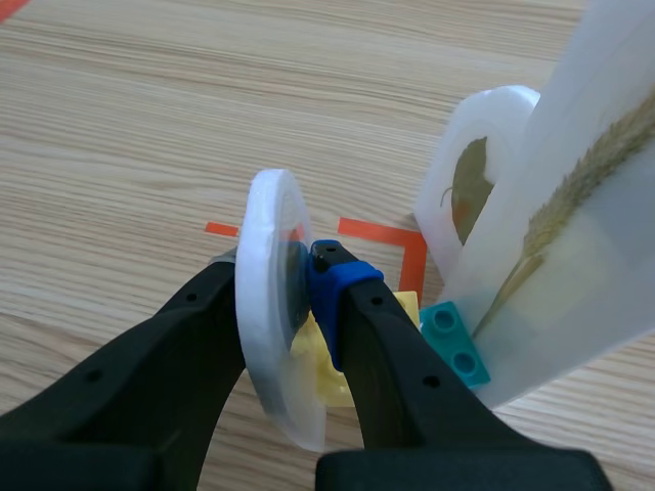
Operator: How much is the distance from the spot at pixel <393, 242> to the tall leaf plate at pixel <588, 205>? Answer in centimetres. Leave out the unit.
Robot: 11.2
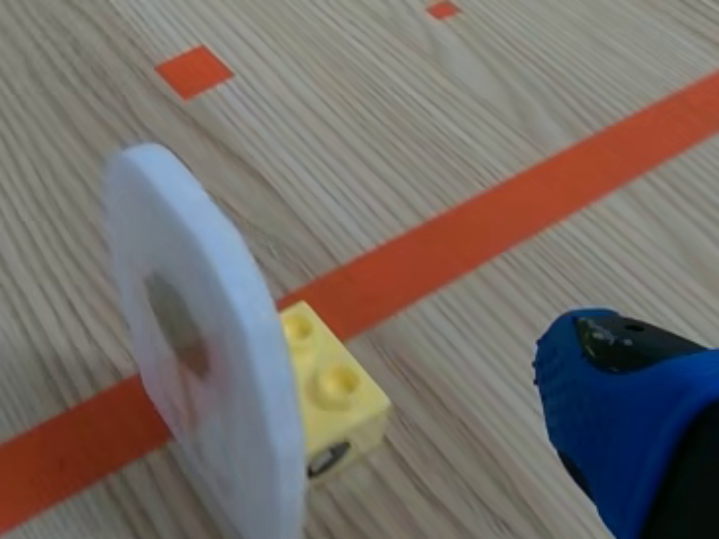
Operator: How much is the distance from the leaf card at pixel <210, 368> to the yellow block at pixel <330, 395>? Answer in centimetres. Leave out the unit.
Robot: 4.3
